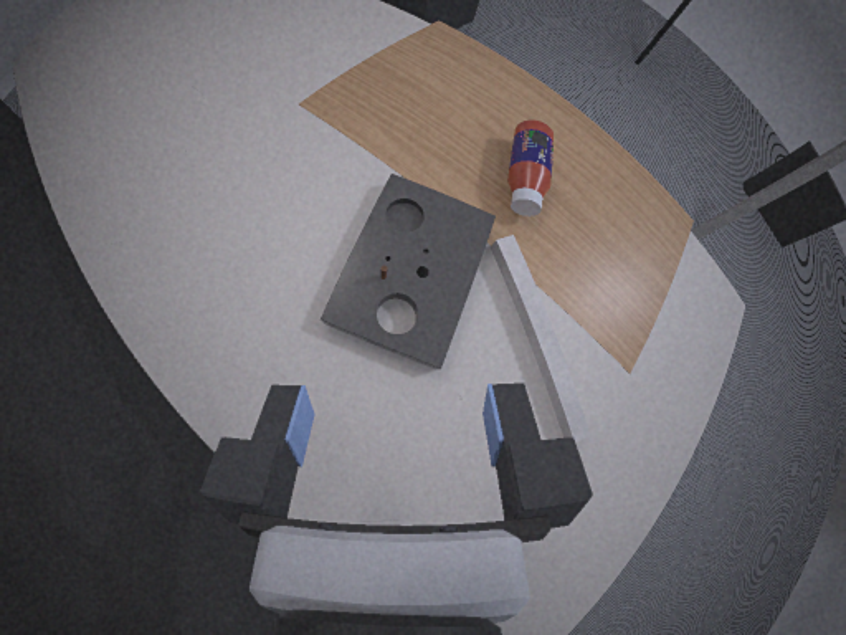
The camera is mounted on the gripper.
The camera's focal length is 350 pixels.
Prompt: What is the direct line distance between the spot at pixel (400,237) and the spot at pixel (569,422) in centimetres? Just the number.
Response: 22

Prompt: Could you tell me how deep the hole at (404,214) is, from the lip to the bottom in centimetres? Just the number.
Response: 1

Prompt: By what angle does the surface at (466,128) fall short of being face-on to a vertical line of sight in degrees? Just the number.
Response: 0

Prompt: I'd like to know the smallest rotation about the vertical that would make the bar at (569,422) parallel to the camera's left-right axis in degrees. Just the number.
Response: 69

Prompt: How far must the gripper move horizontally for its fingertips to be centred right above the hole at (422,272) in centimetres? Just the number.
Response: 10

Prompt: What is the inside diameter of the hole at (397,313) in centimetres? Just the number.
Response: 3

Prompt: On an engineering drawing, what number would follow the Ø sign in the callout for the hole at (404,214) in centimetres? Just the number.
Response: 3

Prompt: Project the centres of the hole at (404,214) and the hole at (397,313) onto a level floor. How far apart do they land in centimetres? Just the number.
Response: 9

